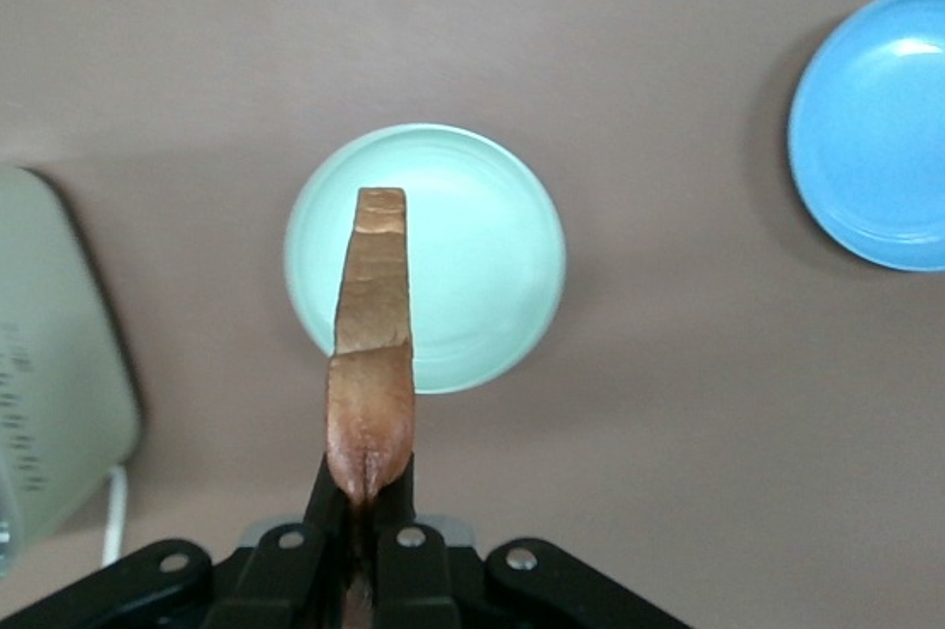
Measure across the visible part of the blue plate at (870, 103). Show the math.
Actual size ≈ 17.4 cm
Edges: (868, 5), (868, 258)
Apparent size = 258 − 5 = 253 px
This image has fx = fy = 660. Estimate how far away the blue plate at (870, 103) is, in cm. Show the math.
Depth = focal length × actual size ÷ apparent size = 660 × 17.4 ÷ 253 = 45.4 cm
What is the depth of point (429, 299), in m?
0.505
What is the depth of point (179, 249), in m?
0.514
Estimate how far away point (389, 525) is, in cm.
12.3
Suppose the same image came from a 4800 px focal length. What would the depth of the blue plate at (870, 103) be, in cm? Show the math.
Depth = focal length × actual size ÷ apparent size = 4800 × 17.4 ÷ 253 = 330.1 cm
